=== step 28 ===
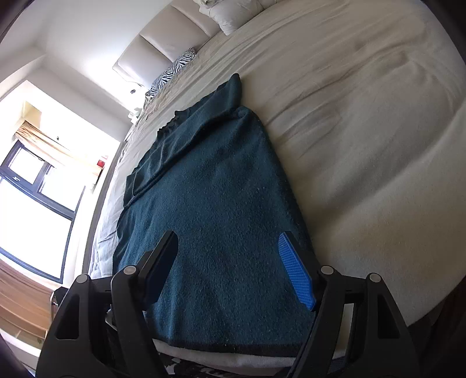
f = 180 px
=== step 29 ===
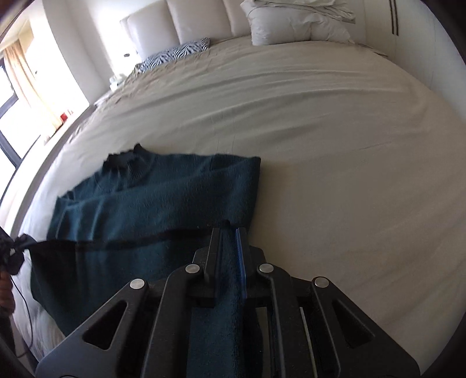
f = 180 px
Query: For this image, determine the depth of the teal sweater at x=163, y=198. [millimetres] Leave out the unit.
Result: 223
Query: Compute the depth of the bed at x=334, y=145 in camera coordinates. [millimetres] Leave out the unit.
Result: 230
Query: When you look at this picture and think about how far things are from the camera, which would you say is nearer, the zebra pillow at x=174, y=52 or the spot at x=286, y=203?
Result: spot at x=286, y=203
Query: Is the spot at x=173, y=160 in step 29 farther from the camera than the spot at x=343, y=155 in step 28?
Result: yes
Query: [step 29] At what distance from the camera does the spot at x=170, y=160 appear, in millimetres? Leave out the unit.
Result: 285
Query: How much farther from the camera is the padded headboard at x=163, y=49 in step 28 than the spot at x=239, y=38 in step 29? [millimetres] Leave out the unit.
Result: 341
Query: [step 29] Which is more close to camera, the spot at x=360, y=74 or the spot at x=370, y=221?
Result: spot at x=370, y=221
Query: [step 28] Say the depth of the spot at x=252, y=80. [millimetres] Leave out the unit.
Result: 355
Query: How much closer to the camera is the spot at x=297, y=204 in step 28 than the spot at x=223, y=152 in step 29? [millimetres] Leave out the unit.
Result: 99
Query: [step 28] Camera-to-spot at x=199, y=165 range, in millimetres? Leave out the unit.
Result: 317
